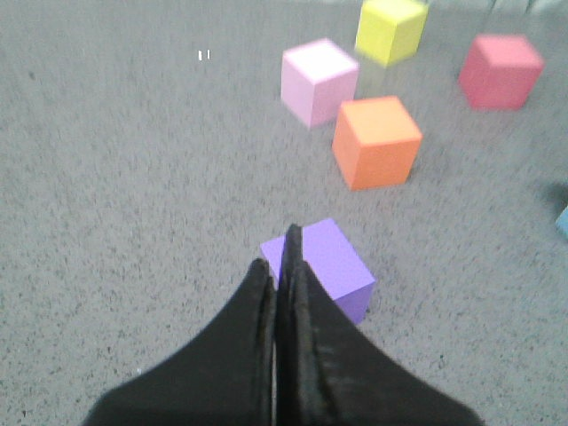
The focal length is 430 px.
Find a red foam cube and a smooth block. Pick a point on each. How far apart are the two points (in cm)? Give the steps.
Red foam cube: pixel (501, 70), depth: about 49.2 cm
Smooth block: pixel (320, 74), depth: about 45.7 cm
Gap in the image plane: about 20.6 cm
Depth gap = 49.2 - 45.7 = 3.5 cm
Total distance = sqrt(gap in the image plane^2 + depth gap^2) = sqrt(20.6^2 + 3.5^2) = 20.9 cm
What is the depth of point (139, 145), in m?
0.462
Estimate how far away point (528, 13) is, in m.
0.718
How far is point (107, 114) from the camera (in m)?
0.495
